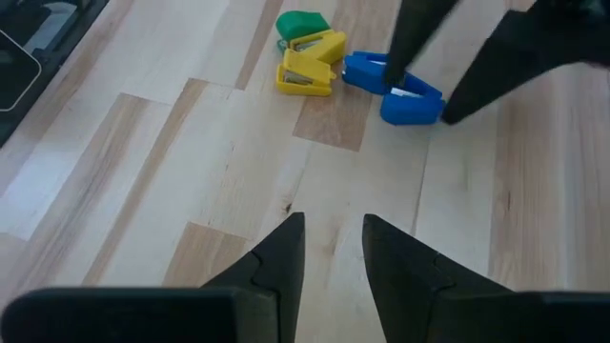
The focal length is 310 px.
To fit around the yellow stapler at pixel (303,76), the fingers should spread 2.6 cm.
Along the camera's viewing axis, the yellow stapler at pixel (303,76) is 20.7 cm out.
